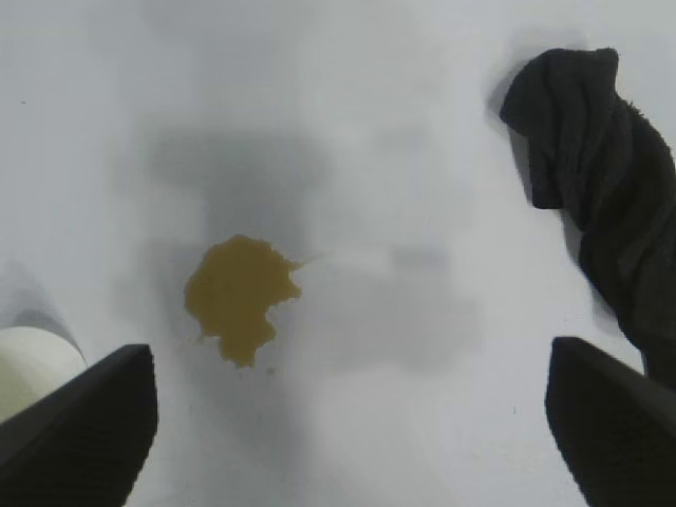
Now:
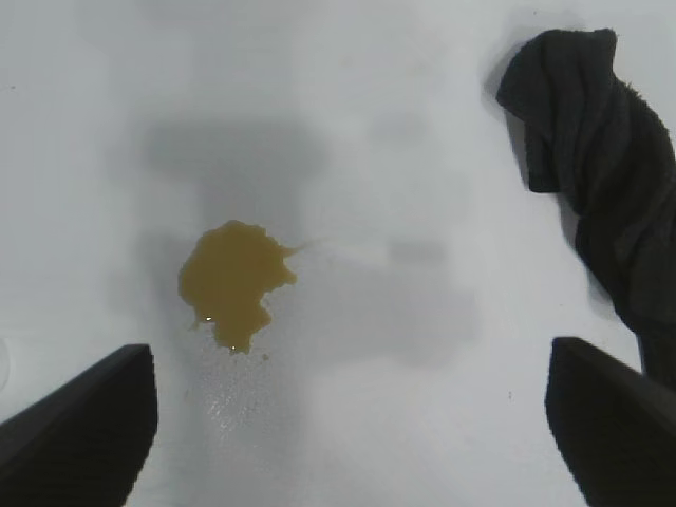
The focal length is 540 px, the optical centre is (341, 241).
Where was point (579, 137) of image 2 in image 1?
[582, 155]
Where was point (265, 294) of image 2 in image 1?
[270, 307]
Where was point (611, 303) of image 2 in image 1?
[615, 320]
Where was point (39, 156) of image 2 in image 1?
[48, 171]
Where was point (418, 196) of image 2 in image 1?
[423, 212]
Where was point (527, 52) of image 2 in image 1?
[530, 70]
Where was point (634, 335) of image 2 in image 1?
[638, 352]
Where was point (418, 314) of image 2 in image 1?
[423, 328]
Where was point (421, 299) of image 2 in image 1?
[426, 314]
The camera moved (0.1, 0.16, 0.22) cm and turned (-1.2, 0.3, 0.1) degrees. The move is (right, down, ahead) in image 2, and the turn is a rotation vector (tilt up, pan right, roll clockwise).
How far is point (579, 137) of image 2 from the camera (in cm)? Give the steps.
Match in image 1: (582, 155)
Lens distortion: small
Corrected for the turn = (582, 155) rotated by (1.2, -0.3, -0.1) degrees = (579, 143)
Shift in y = 143 - 137 = 6 px, too small to triangulate
Estimated depth ≈ 20.7 cm
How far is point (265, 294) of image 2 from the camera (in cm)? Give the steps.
Match in image 1: (270, 307)
Lens distortion: small
Corrected for the turn = (270, 307) rotated by (1.2, -0.3, -0.1) degrees = (267, 296)
Shift in x = 267 - 265 = 2 px, too small to triangulate
Estimated depth ≈ 27.1 cm
